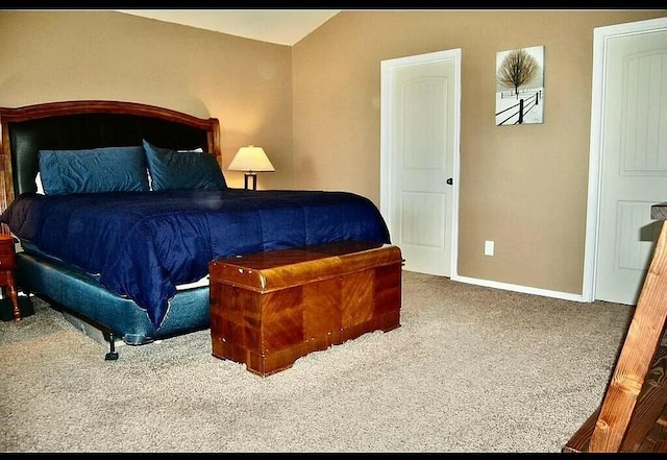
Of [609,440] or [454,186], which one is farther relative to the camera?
[454,186]

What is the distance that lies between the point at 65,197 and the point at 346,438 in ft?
8.44

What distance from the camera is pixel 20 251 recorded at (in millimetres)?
4016

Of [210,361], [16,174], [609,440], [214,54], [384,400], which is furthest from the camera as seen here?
[214,54]

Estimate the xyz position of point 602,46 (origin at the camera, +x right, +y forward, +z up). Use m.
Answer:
(1.84, 3.74, 1.25)

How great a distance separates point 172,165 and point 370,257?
2.09 metres

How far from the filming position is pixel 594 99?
379cm

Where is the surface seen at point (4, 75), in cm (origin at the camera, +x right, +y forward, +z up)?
(-236, 393, 111)

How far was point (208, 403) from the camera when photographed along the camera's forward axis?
2.26m

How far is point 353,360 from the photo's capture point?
108 inches

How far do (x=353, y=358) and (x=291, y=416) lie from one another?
0.71 metres

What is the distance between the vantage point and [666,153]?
11.8 ft

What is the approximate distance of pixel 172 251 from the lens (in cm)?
269

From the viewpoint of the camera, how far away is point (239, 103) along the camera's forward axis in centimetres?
536

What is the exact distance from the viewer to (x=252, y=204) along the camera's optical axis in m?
3.08

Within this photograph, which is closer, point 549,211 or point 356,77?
point 549,211

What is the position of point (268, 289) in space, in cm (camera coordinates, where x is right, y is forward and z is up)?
(-29, 245, -27)

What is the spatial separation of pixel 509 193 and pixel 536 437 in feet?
8.65

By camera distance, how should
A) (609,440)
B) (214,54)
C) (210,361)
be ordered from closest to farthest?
1. (609,440)
2. (210,361)
3. (214,54)

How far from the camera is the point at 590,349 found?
9.55 ft

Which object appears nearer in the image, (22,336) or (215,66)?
(22,336)

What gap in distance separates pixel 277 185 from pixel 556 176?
9.25 ft

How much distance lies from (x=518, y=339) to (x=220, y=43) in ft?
12.4
